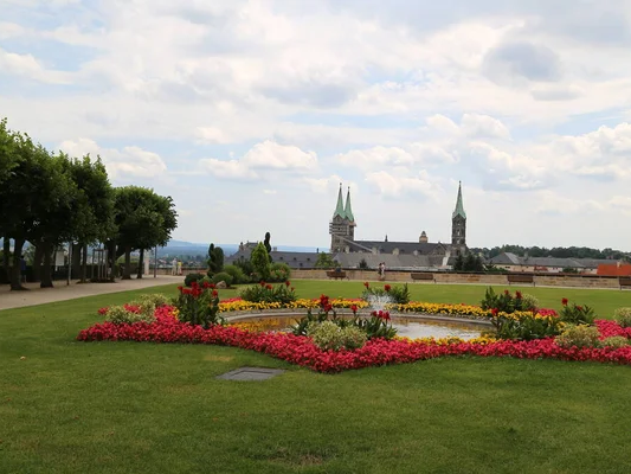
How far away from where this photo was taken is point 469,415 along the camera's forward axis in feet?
26.3

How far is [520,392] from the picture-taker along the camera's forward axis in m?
9.39

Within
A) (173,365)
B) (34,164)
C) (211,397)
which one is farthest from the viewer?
(34,164)

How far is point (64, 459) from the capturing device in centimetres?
632

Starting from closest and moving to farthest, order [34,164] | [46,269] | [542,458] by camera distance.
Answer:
[542,458] → [34,164] → [46,269]

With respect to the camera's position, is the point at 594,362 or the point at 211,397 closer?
the point at 211,397

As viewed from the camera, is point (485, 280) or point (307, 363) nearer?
point (307, 363)

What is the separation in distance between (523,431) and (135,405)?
16.2ft

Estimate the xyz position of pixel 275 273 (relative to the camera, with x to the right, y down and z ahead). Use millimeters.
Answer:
(-2787, 2510, 43415)

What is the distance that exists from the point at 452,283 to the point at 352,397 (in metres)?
38.8

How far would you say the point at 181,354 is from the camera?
12342 mm

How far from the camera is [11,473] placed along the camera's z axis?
595 centimetres

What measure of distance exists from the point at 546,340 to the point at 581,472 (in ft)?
24.2

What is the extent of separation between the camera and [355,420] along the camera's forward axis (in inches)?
305

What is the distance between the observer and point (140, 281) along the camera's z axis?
4519 centimetres

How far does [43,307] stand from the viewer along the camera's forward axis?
2188cm

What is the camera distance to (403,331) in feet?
57.0

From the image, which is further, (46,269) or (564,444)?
(46,269)

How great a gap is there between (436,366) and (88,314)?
1197 cm

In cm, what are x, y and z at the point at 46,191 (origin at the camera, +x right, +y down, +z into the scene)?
(-1266, -215, 2972)

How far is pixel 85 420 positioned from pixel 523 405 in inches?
227

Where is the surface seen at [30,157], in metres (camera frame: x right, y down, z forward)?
(-13.34, -3.74, 29.50)

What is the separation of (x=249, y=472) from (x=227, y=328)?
8.57 metres
